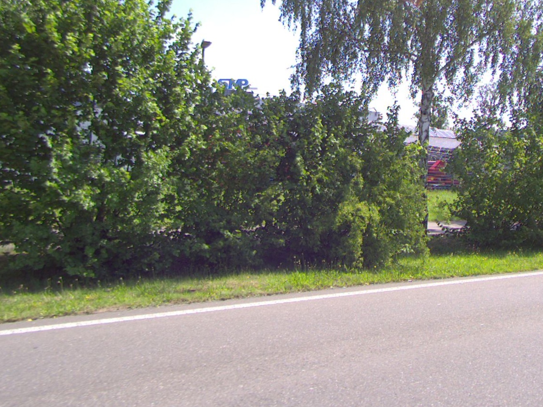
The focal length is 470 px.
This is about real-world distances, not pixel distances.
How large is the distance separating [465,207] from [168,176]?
7.06 m

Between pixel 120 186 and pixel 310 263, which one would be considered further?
pixel 310 263

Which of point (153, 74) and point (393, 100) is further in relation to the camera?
point (393, 100)

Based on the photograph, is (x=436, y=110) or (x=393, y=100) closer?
(x=393, y=100)

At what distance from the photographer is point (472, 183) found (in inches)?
424

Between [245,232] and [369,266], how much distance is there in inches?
87.7

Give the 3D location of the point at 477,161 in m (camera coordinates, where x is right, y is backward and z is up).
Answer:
(4.69, -10.43, 0.92)

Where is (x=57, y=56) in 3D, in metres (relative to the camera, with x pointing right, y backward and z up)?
(-2.83, -6.20, 1.88)

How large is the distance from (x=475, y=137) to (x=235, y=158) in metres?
7.60

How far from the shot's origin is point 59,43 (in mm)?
6098

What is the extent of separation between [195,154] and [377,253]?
3515mm

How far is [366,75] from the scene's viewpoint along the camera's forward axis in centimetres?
1078

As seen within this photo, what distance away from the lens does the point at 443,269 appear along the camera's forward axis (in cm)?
749

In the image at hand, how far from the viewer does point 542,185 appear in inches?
385

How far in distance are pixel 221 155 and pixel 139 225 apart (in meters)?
1.75

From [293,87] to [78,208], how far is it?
5275 mm

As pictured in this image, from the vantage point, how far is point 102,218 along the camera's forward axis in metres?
8.17

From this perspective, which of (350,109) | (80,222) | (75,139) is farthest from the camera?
(350,109)

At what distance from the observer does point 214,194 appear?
8.89 meters

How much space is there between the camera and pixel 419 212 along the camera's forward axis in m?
8.16

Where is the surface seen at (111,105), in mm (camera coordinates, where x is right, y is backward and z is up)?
(-2219, -6527, 1321)

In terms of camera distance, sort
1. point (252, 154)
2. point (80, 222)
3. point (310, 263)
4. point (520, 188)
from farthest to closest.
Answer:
point (520, 188) → point (310, 263) → point (252, 154) → point (80, 222)

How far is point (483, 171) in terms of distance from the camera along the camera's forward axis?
10364 mm
